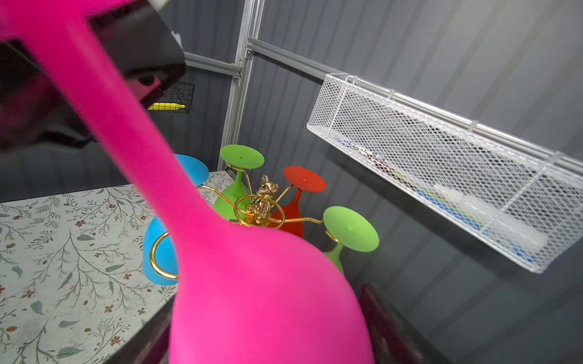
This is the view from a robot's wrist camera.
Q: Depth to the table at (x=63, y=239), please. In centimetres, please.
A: Close to 45.1cm.
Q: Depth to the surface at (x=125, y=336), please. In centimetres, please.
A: Close to 35.3cm.
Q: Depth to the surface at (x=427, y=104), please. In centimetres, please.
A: Close to 37.7cm.
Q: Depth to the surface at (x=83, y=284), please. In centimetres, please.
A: Close to 39.6cm.
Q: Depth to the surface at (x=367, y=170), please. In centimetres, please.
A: Close to 49.3cm.
